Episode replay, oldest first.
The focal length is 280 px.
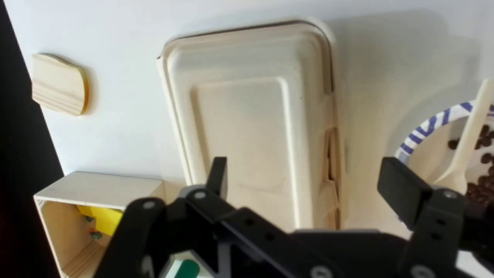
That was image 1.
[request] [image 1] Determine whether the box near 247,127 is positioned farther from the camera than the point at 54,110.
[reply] no
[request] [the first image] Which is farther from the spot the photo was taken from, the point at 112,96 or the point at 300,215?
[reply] The point at 112,96 is further.
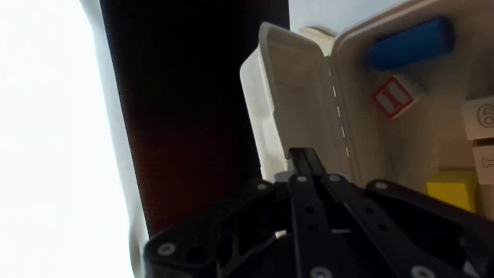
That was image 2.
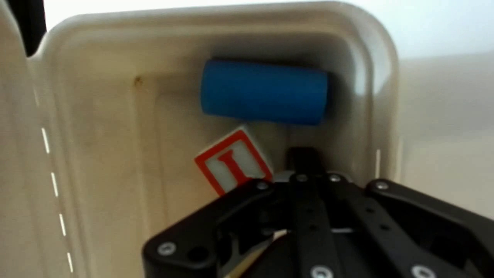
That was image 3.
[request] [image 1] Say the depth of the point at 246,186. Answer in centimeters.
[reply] 25.4 cm from the camera.
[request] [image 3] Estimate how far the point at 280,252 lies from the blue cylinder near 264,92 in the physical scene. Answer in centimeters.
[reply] About 8.2 cm, straight-line.
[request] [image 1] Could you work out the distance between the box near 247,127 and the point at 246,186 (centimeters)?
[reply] Around 5.6 cm.
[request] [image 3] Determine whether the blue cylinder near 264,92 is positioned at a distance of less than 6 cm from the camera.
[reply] no
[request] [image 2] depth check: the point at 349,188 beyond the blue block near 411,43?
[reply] no
